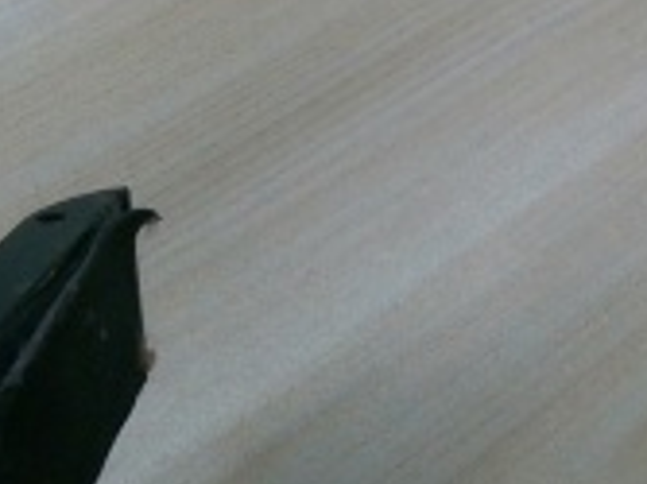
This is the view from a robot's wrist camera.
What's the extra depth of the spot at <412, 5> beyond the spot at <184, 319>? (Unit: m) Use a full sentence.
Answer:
From the viewpoint, the spot at <412, 5> is farther than the spot at <184, 319> by approximately 0.025 metres.
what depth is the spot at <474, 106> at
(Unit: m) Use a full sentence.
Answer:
From the look of it, the spot at <474, 106> is 0.163 metres from the camera.
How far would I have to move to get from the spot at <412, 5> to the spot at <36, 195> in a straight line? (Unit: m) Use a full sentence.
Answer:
The direct distance between the spot at <412, 5> and the spot at <36, 195> works out to 0.084 metres.
